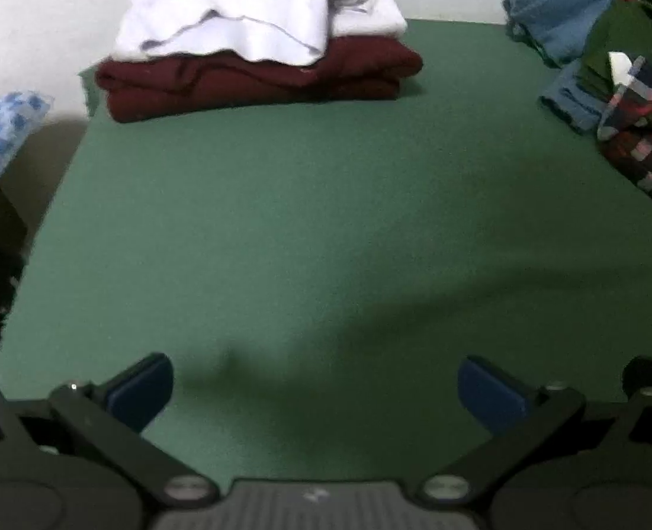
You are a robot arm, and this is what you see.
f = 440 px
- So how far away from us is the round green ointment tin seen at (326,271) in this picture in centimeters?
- I can't spot any round green ointment tin.
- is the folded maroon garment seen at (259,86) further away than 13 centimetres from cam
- Yes.
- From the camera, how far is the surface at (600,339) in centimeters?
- It's roughly 21.7 centimetres from the lens.
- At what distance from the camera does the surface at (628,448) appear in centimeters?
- 6.2 centimetres, roughly.
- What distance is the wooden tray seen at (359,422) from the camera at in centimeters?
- There isn't a wooden tray in this view.
